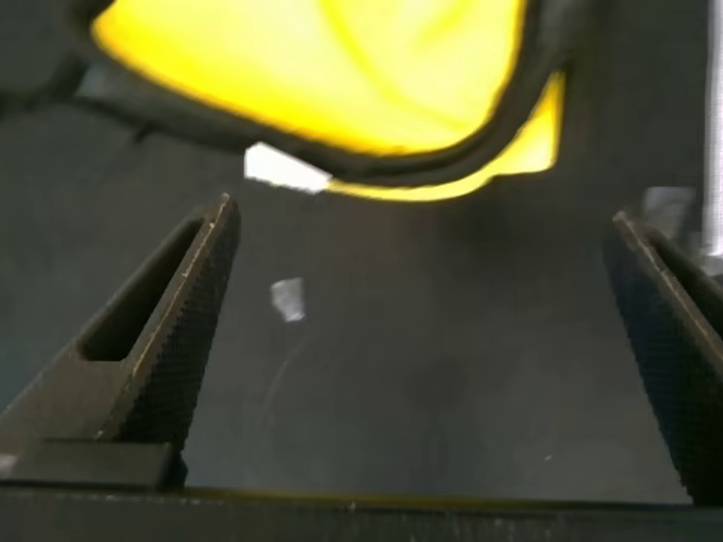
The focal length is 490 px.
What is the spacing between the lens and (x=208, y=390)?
31.5 cm

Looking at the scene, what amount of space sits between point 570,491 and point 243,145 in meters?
0.294

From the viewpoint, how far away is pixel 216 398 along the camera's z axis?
0.316 metres

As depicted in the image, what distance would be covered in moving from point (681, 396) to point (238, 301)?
23.8 centimetres

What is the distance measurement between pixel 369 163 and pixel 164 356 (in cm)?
18.0

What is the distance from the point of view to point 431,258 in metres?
0.261

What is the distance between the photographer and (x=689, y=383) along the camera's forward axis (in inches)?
3.29

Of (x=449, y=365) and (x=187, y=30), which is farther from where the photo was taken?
(x=449, y=365)

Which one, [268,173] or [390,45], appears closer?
[390,45]

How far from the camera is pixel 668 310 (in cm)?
9.0

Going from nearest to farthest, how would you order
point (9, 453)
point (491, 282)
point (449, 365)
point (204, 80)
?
point (9, 453), point (204, 80), point (491, 282), point (449, 365)

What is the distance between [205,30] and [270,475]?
27.7 cm

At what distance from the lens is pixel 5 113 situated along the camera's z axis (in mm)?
258

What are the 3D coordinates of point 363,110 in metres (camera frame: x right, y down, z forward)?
(0.001, -0.076, 0.230)

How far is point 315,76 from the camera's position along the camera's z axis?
0.739 feet

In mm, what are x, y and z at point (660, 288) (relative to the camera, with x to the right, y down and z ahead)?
(58, 3, 93)

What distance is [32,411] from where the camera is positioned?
0.067 meters

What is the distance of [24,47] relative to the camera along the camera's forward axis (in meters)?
0.243

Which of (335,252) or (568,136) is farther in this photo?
(335,252)

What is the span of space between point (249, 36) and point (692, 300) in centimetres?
21.0

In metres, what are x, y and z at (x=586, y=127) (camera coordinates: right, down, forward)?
(0.106, -0.068, 0.226)

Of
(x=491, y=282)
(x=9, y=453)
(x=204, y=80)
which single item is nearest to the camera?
(x=9, y=453)

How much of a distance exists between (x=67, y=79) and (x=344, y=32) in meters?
0.145
